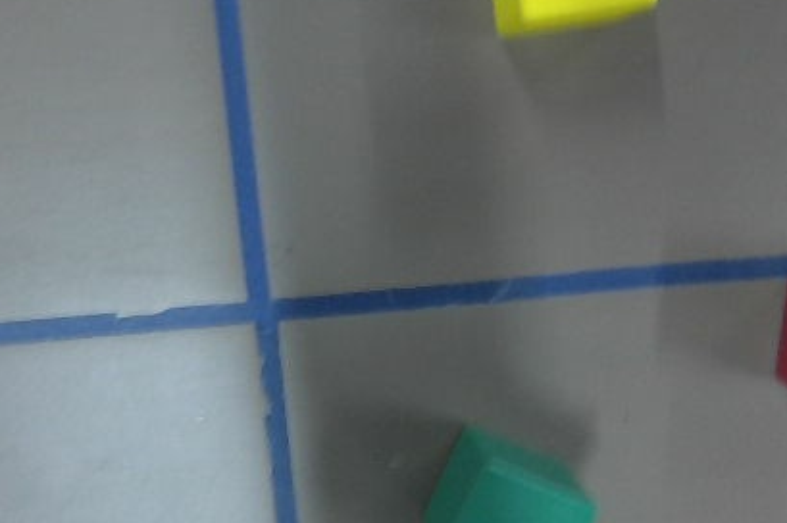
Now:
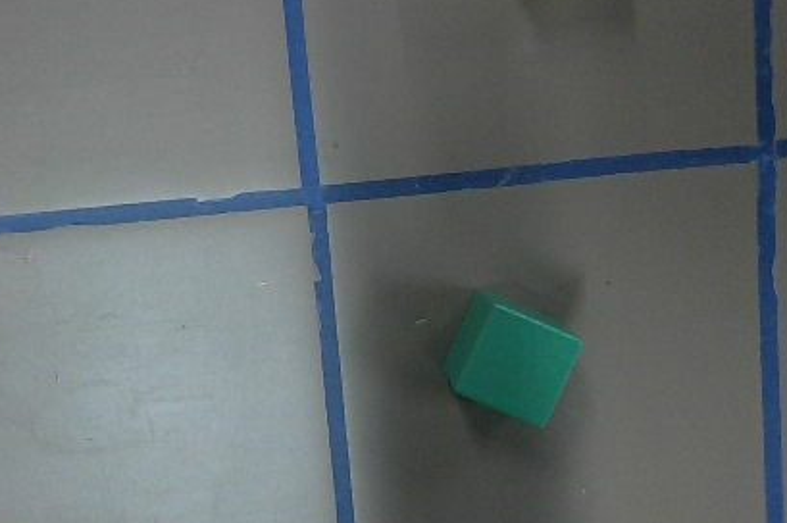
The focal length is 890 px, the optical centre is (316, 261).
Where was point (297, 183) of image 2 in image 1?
[241, 296]
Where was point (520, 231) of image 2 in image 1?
[517, 357]
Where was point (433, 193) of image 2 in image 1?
[411, 309]
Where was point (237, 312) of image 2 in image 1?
[168, 451]
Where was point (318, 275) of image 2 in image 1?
[268, 408]
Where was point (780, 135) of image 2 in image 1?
out of view
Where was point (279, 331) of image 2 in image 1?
[221, 474]
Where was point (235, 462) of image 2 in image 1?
out of view
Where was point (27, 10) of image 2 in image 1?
out of view
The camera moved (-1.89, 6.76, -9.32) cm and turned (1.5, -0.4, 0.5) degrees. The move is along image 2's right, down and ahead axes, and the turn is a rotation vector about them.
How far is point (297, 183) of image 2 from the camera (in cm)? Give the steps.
Same point in image 1: (241, 296)
Lens distortion: small
Without the rotation = (241, 296) rotated by (-1.5, 0.4, -0.5) degrees = (248, 320)
Parallax in y = 320 - 183 = 137 px
Pixels from centre = 320 - 261 = 59 px
Depth = (focal length · move down - pixels from centre · move ahead) / parallax = (890 · 6.76 - 59 · (-9.32)) / 137 = (6016.4 - (-549.88)) / 137 = 6566.28 / 137 = 47.9 cm
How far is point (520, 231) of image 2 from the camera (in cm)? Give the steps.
Same point in image 1: (517, 357)
Lens distortion: small
Without the rotation = (517, 357) rotated by (-1.5, 0.4, -0.5) degrees = (525, 379)
Parallax in y = 379 - 231 = 148 px
Pixels from centre = 379 - 261 = 118 px
Depth = (focal length · move down - pixels from centre · move ahead) / parallax = (890 · 6.76 - 118 · (-9.32)) / 148 = (6016.4 - (-1099.76)) / 148 = 7116.16 / 148 = 48.1 cm
